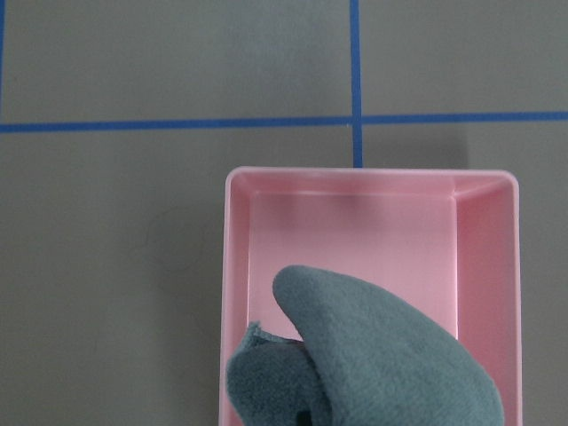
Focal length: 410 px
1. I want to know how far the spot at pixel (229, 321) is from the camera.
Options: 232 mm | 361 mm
361 mm
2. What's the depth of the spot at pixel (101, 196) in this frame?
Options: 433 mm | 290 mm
433 mm
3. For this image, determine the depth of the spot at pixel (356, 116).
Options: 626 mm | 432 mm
432 mm
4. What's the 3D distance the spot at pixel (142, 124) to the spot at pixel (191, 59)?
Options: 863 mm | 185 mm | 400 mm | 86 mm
86 mm
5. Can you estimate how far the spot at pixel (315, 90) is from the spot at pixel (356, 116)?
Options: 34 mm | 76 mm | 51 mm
51 mm
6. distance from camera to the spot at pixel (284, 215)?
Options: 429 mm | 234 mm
429 mm
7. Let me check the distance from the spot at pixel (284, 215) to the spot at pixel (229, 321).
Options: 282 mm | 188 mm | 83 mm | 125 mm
125 mm
